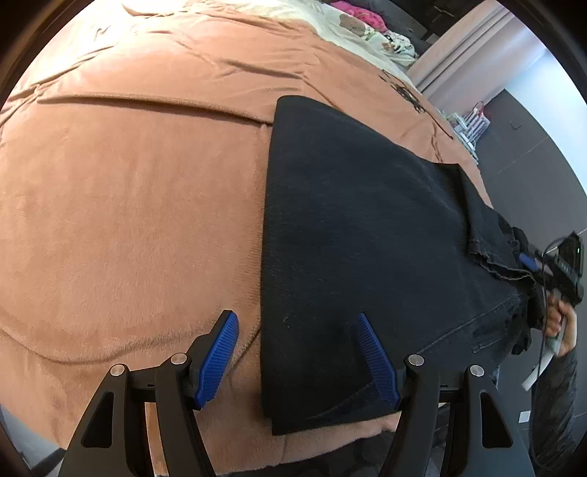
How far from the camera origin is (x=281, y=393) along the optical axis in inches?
4.07

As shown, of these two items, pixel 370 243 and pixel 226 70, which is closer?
pixel 370 243

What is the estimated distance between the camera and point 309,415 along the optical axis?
0.337ft

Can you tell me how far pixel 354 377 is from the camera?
0.119 m

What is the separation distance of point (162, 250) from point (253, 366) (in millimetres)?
81

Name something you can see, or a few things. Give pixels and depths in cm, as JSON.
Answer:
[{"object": "brown-orange blanket", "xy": [128, 202], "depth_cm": 11.0}]

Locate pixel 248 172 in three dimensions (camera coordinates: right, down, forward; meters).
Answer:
(-0.035, -0.062, 0.160)

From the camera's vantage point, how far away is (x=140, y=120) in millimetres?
134

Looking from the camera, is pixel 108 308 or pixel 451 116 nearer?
pixel 108 308

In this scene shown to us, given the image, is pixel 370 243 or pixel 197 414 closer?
pixel 197 414

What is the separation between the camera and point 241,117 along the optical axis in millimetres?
186

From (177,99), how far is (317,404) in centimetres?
26.0

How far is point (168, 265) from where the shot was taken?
110 millimetres

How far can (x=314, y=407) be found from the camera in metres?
0.105

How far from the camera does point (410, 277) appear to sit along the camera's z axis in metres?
0.168

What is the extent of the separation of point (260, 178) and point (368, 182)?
96 mm

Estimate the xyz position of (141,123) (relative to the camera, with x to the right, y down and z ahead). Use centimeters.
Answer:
(-12.9, -11.0, 13.3)

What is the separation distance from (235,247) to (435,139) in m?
0.572
